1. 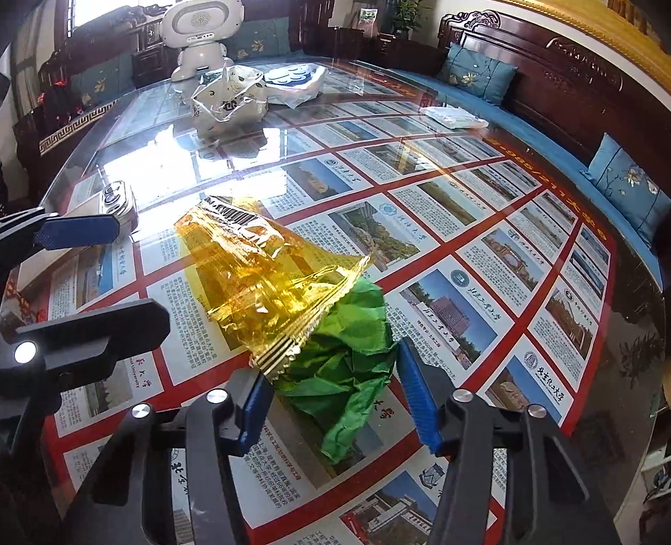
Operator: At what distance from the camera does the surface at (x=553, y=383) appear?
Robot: about 12.9cm
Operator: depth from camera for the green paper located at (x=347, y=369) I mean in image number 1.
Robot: about 10.2cm
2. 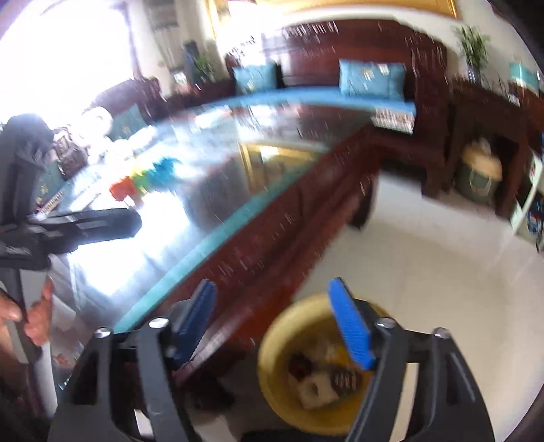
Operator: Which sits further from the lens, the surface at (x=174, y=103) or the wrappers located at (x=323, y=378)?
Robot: the surface at (x=174, y=103)
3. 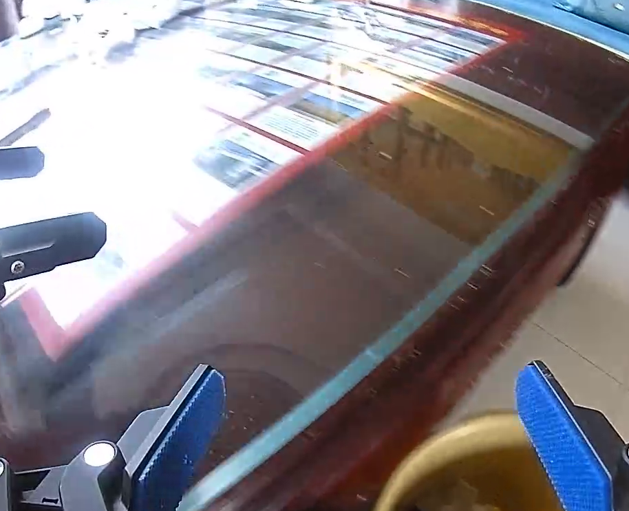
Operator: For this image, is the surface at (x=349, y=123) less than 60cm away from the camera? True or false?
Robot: true
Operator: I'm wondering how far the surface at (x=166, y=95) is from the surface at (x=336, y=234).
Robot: about 27.2cm
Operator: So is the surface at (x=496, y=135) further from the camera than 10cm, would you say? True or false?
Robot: true
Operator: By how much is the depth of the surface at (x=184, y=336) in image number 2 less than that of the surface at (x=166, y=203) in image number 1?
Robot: 13.0cm
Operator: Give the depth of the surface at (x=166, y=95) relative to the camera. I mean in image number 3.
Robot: about 39.6cm
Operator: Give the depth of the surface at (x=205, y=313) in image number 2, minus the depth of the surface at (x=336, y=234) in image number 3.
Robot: -15.2cm
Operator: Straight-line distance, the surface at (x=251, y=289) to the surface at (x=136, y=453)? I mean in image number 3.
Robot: about 14.7cm
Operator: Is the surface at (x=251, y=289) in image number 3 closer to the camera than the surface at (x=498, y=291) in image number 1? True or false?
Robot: false
